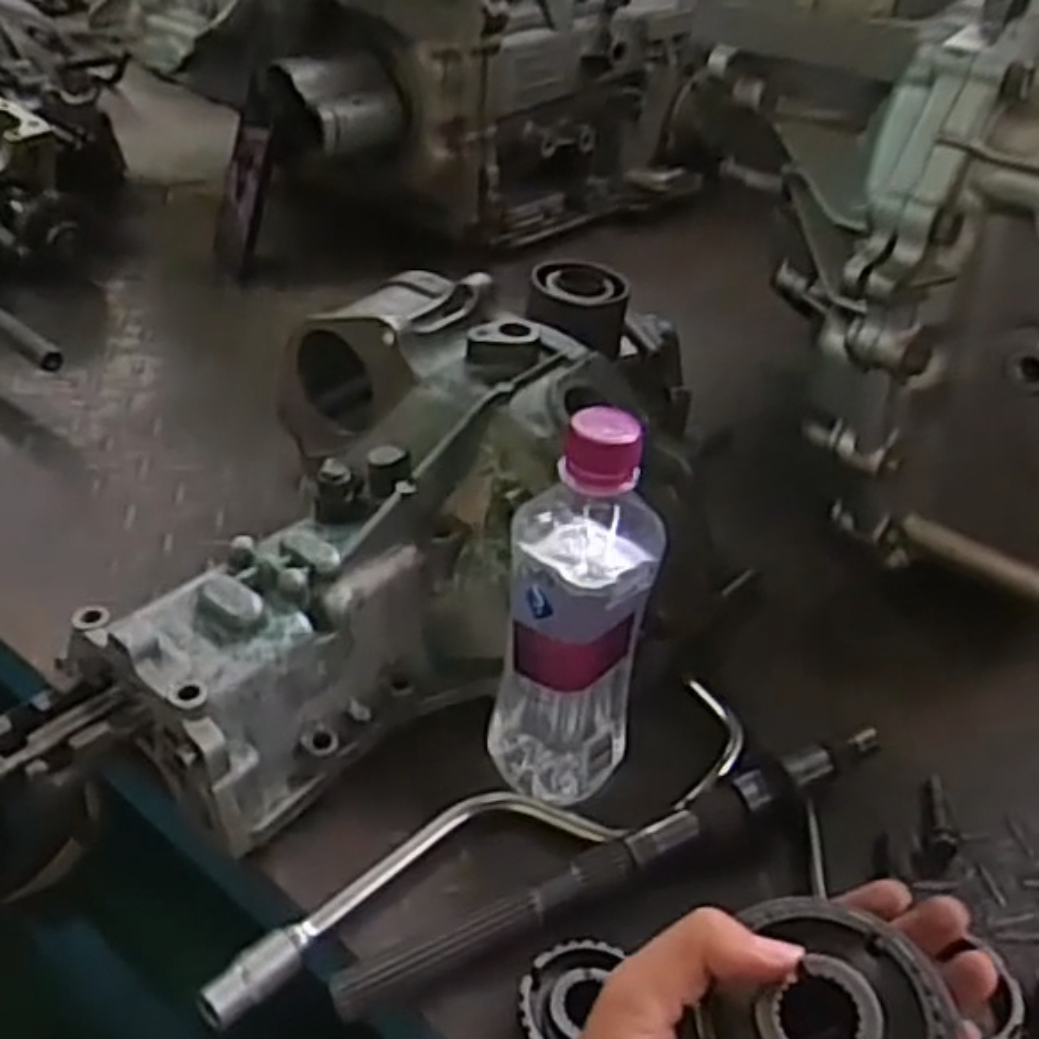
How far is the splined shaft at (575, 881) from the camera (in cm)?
49.9
